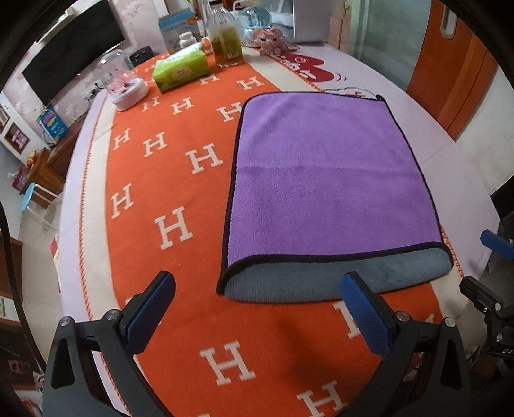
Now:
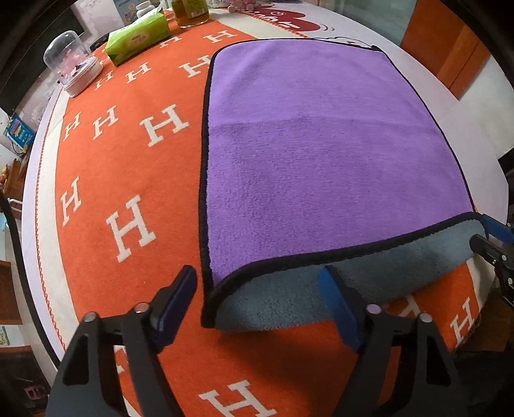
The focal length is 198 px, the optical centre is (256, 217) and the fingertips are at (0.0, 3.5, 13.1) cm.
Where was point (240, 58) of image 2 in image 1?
[264, 111]
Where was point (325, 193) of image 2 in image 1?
[307, 219]
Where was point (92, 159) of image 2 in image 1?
[143, 173]
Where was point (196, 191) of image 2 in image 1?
[224, 210]
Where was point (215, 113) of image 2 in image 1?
[242, 157]
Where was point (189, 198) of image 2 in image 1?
[218, 213]
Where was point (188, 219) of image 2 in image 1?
[216, 226]
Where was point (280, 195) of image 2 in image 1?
[277, 218]
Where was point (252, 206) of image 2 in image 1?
[259, 223]
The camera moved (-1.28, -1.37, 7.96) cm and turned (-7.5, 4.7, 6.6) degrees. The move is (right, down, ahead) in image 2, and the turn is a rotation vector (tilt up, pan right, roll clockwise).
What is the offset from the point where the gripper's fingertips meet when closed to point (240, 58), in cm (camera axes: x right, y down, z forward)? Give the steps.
In image 1: (264, 111)
Lens distortion: too large to triangulate
Depth by eye ~ 18.5 cm
Right of the camera ~ -1.9 cm
Down from the camera ~ -19.5 cm
Offset = (right, down, depth) - fingertips = (-1.9, -19.5, 18.5) - (0.0, 3.5, 13.1) = (-1.9, -23.0, 5.4) cm
Between the fingers? no
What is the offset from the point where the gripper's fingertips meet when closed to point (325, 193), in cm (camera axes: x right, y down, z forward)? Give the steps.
In image 1: (307, 219)
Lens distortion: small
Corrected for the turn = (307, 219) rotated by (7.5, -4.7, -6.6) degrees = (289, 188)
Shift in x = 289 - 325 = -36 px
Pixels from centre = 289 - 256 = 33 px
Depth = (focal length * move right - pixels from centre * move ahead) / shift = (198 * (-1.28) - 33 * 7.96) / (-36) = (-253.44 - 262.68) / (-36) = -516.12 / (-36) = 14.3 cm
Right of the camera ~ 5.3 cm
Down from the camera ~ -1.8 cm
Offset = (right, down, depth) - fingertips = (5.3, -1.8, 14.3) - (0.0, 3.5, 13.1) = (5.3, -5.3, 1.2) cm
Between the fingers? no
